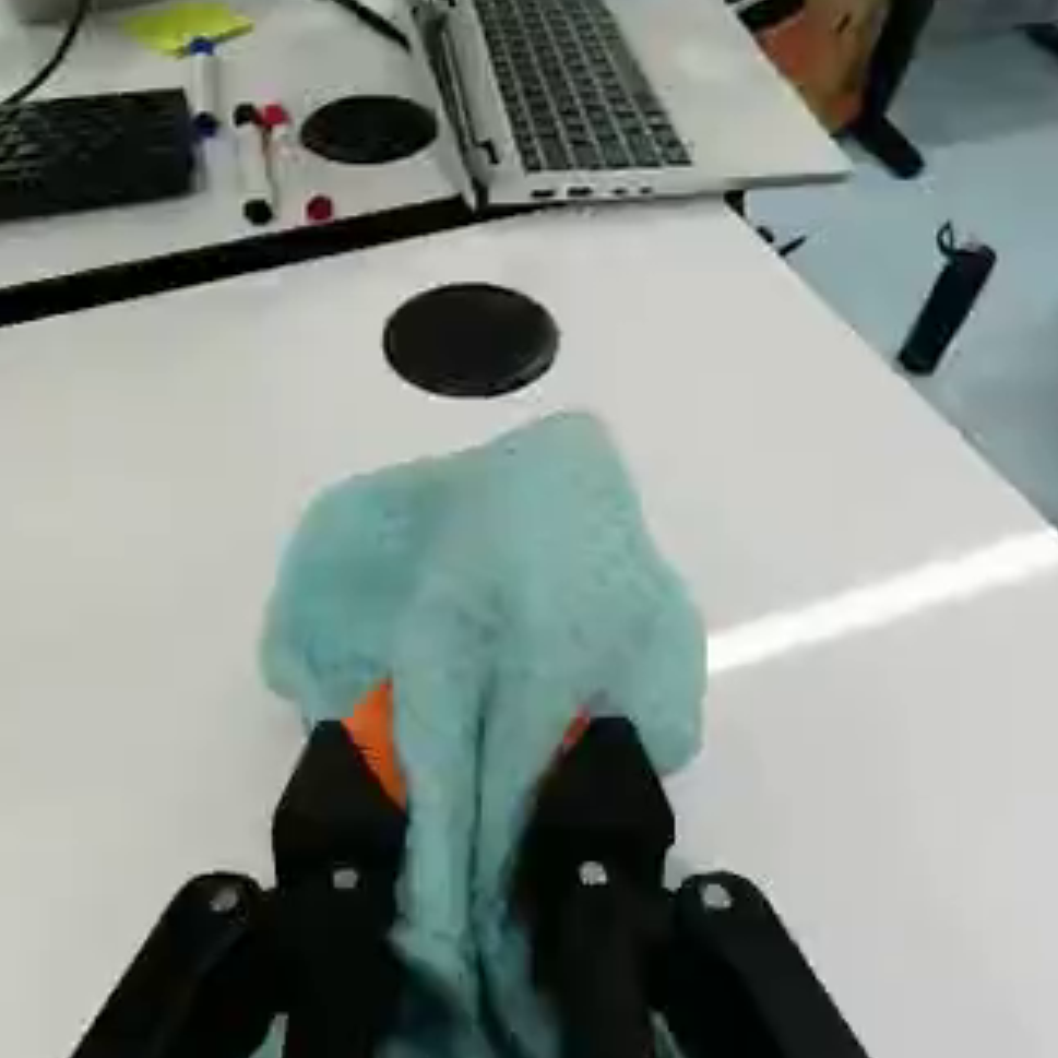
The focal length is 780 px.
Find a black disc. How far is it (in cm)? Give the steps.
Position in the image: (466, 339)
Edges: (384, 339), (558, 339)
Span in pixels = 558 - 384 = 174 px
Actual span: about 8.9 cm
Depth = focal length * actual span / span in pixels = 780 * 8.9 / 174 = 39.9 cm
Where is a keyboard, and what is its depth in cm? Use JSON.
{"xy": [581, 106], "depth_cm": 51.1}
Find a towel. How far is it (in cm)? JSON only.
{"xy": [502, 656], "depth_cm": 13.4}
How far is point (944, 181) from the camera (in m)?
1.942
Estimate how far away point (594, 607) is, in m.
0.139
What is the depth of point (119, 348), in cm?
40.2
